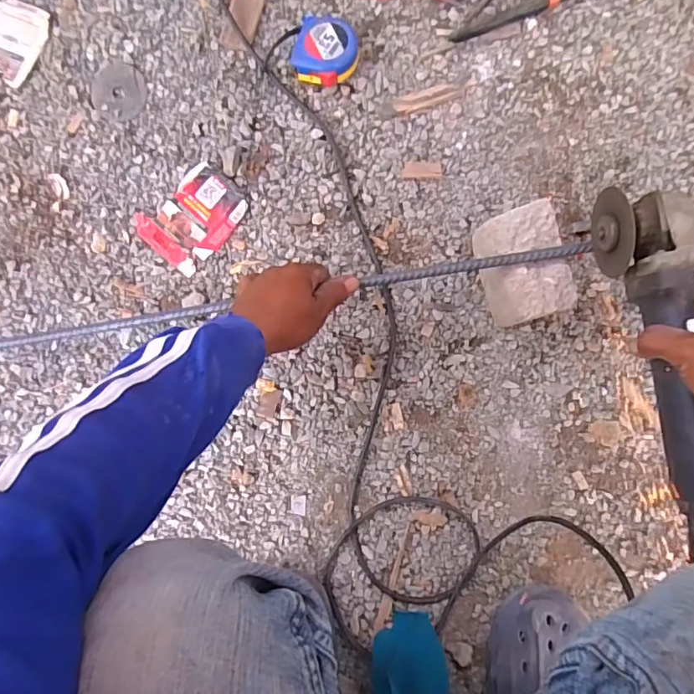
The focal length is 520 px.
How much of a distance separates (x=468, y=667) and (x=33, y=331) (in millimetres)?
598

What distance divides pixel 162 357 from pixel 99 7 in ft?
1.709

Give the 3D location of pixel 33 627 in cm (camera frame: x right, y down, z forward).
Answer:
(-11.4, 10.2, 18.7)

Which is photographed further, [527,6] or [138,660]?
[527,6]

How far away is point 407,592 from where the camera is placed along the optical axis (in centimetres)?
54.8

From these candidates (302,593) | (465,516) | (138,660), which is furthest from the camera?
(465,516)

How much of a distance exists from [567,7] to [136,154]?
0.515 meters

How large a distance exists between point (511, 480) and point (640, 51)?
49.6 cm

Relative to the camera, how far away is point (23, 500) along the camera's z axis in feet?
0.711

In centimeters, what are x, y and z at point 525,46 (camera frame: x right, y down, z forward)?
(20.1, -33.8, 58.1)

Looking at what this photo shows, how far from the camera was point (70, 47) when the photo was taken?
2.000 ft

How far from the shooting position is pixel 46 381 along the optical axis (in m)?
0.581

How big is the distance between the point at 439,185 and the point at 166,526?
0.484 metres

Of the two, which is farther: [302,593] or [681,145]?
[681,145]

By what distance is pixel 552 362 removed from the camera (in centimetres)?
55.4

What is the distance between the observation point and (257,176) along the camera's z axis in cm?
58.2

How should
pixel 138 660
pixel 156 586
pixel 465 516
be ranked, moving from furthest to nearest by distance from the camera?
pixel 465 516
pixel 156 586
pixel 138 660

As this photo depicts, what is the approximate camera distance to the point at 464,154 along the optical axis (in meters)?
0.580

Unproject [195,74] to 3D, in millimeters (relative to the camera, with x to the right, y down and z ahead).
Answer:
(-176, -317, 599)

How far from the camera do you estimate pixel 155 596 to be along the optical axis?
22.1 cm

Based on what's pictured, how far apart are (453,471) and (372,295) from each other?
0.693 feet

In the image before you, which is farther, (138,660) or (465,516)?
(465,516)

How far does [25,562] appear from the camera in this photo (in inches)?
7.83
